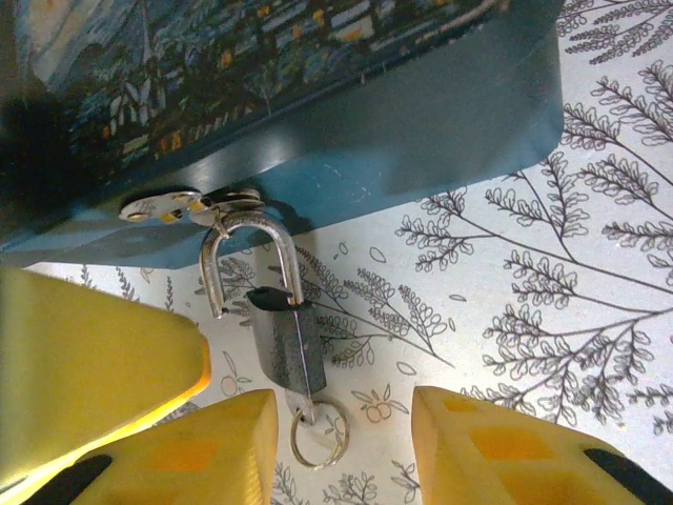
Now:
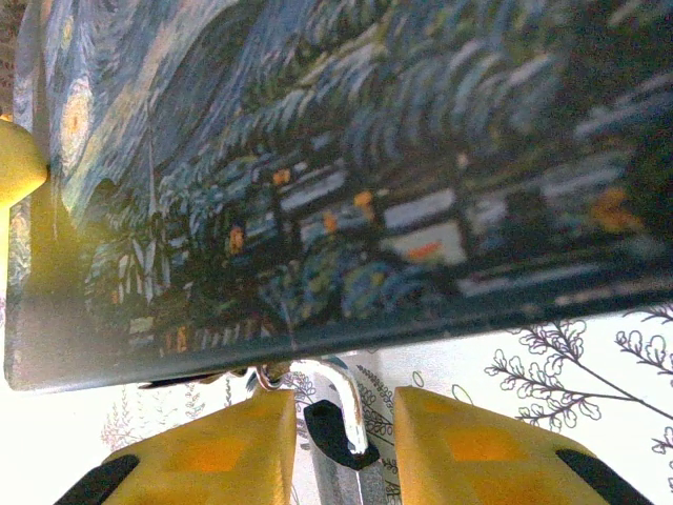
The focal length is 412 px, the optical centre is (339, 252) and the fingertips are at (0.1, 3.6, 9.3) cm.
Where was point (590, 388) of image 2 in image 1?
[467, 233]
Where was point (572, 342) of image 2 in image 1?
[457, 202]
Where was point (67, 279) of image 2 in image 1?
[45, 135]
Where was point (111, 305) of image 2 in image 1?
[102, 140]
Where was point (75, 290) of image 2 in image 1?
[56, 142]
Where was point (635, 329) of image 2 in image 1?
[497, 186]
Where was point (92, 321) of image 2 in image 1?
[78, 159]
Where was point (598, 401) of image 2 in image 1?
[472, 241]
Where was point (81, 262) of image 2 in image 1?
[63, 117]
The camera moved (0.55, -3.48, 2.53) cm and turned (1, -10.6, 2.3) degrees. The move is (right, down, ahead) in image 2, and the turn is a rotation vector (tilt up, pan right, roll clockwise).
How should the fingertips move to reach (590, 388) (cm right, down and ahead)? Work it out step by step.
In image 1: (467, 233)
Lens distortion: small
Corrected for the turn = (467, 233) rotated by (-1, 10.6, -2.3) degrees = (556, 232)
Shift in y = 232 - 388 = -156 px
Pixels from centre = 232 - 252 = -20 px
Depth = (focal length * move down - pixels from centre * move ahead) / shift = (412 * (-3.48) - (-20) * 2.53) / (-156) = (-1433.76 - (-50.6)) / (-156) = -1383.16 / (-156) = 8.9 cm
Right of the camera = (x - centre x) * depth / focal length = (590 - 339) * 8.9 / 412 = 5.4 cm
Down from the camera = (y - centre y) * depth / focal length = (388 - 252) * 8.9 / 412 = 2.9 cm
From the fingertips = (right, down, depth) - fingertips = (5.4, 2.9, 8.9) - (0.1, 3.6, 9.3) = (5.3, -0.7, -0.4) cm
Is that point where the fingertips would close? no
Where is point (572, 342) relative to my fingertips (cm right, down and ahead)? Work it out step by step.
In image 1: (457, 202)
Lens distortion: small
Corrected for the turn = (457, 202) rotated by (-1, 10.6, -2.3) degrees = (543, 199)
Shift in y = 199 - 342 = -143 px
Pixels from centre = 199 - 252 = -53 px
Depth = (focal length * move down - pixels from centre * move ahead) / shift = (412 * (-3.48) - (-53) * 2.53) / (-143) = (-1433.76 - (-134.09)) / (-143) = -1299.67 / (-143) = 9.1 cm
Right of the camera = (x - centre x) * depth / focal length = (572 - 339) * 9.1 / 412 = 5.1 cm
Down from the camera = (y - centre y) * depth / focal length = (342 - 252) * 9.1 / 412 = 2.0 cm
From the fingertips = (right, down, depth) - fingertips = (5.1, 2.0, 9.1) - (0.1, 3.6, 9.3) = (5.0, -1.6, -0.2) cm
Is that point where the fingertips would close? no
